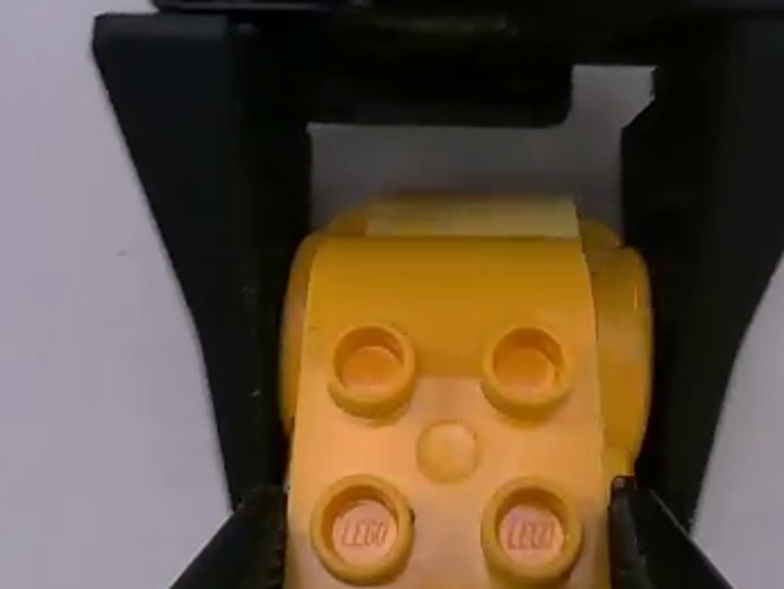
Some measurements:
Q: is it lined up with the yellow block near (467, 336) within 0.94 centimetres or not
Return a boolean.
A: false
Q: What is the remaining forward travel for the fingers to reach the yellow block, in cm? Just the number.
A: 0.8
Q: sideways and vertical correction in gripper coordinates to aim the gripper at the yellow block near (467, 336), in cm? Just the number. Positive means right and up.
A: 0.2, 2.0
